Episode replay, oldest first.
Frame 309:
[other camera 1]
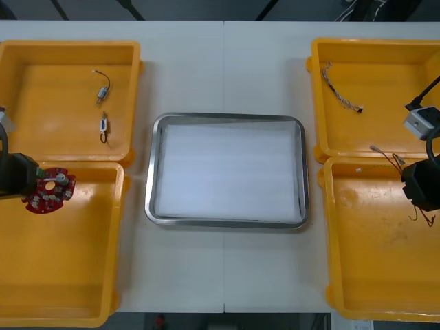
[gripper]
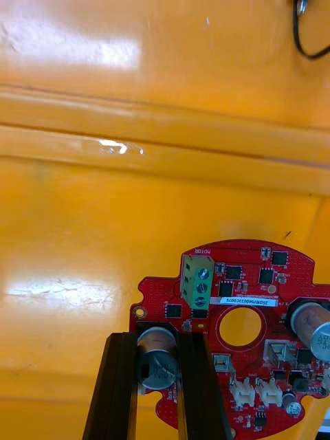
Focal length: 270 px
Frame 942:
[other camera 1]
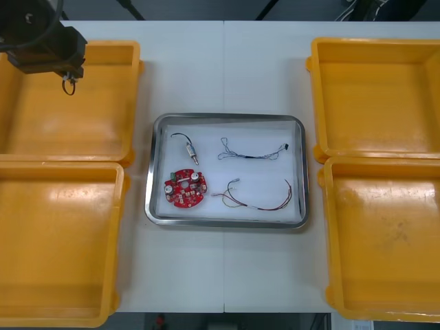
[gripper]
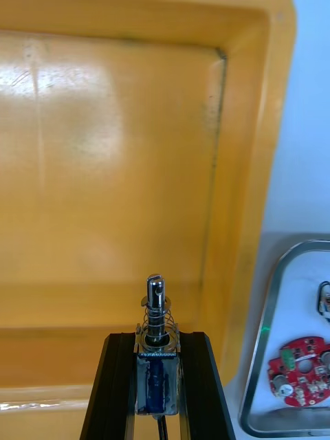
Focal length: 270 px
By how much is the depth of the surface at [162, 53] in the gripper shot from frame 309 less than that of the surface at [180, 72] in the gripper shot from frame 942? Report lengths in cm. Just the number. 4.0
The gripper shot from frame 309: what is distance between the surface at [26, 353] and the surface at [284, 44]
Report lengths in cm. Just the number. 34.6
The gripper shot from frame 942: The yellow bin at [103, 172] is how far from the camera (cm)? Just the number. 23.8
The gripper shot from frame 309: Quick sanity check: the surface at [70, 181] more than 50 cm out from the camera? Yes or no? no
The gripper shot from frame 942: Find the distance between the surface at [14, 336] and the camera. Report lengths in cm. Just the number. 27.2
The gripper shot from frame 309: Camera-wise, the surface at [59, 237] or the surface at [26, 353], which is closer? surface at [59, 237]
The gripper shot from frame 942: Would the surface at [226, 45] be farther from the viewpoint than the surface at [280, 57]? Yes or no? yes
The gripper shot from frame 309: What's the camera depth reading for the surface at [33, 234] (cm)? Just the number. 22.4
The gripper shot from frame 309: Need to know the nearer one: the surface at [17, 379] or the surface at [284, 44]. surface at [284, 44]
